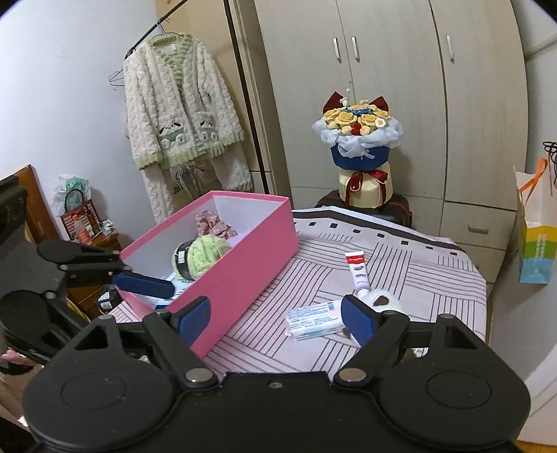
The camera sees point 272,60 at a depth of ninety centimetres.
The distance from the camera to point 310,355 is thirty-one centimetres.
Point 66,308 has a depth from the camera of thirteen centimetres.
